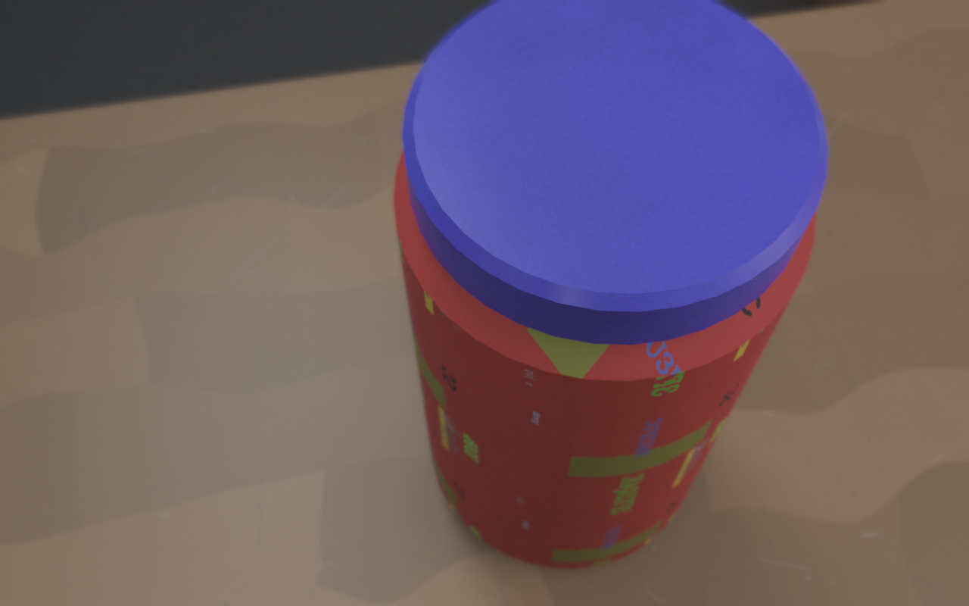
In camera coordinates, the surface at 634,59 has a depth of 0.170 metres.
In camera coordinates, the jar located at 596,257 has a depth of 0.150 metres.
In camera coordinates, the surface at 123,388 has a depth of 0.302 metres.
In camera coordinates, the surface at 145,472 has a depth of 0.289 metres.
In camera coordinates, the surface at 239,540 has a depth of 0.278 metres.
